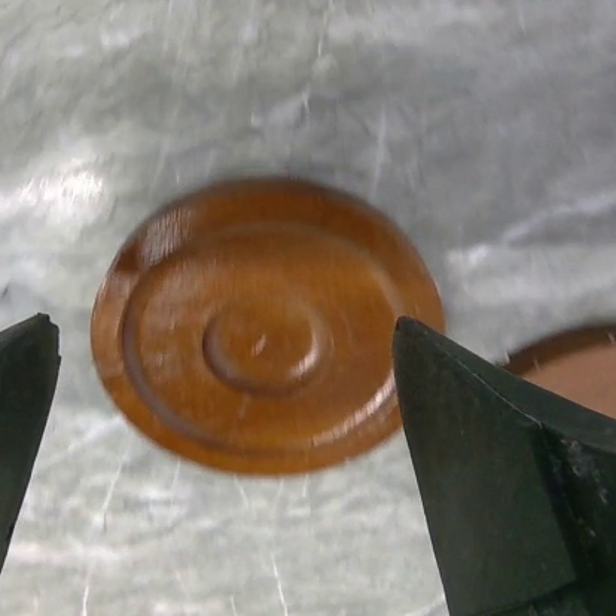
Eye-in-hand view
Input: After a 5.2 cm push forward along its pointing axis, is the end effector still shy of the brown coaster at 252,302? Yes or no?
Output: No
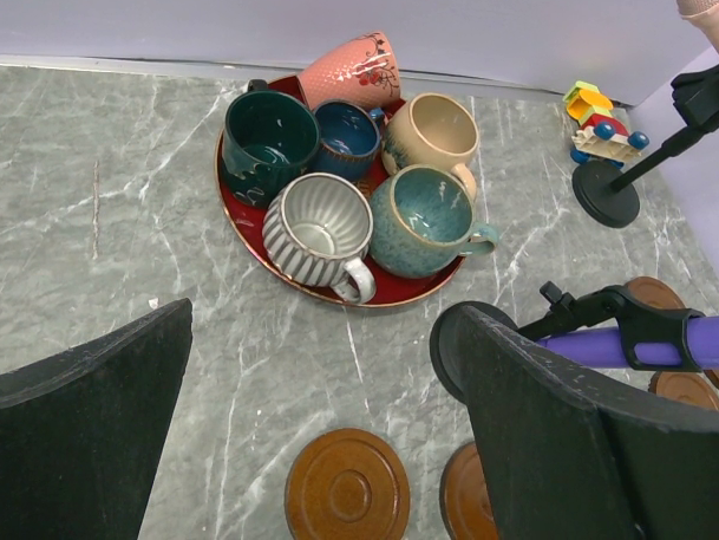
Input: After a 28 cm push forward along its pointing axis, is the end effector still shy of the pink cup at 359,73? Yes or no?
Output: Yes
